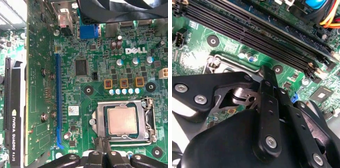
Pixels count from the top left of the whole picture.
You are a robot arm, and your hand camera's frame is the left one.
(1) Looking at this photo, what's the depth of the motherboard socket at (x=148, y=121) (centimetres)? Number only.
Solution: 15.4
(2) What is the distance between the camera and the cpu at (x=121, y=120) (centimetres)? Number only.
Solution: 15.5
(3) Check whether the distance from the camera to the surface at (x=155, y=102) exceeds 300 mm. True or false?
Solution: false
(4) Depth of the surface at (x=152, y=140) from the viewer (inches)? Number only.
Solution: 5.9
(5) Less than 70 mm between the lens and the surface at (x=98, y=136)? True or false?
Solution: false
